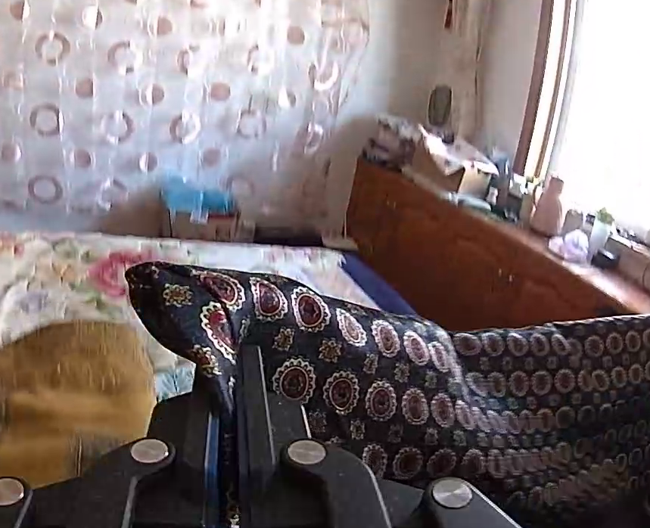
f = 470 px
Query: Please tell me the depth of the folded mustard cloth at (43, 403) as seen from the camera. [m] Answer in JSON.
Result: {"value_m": 0.33}
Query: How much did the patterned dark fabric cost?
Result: I can't tell its price from the photo.
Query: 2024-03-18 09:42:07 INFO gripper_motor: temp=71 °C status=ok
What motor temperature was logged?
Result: 71 °C
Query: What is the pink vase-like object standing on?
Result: It is standing on the wooden cabinet by the window.
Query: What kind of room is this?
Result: A bedroom
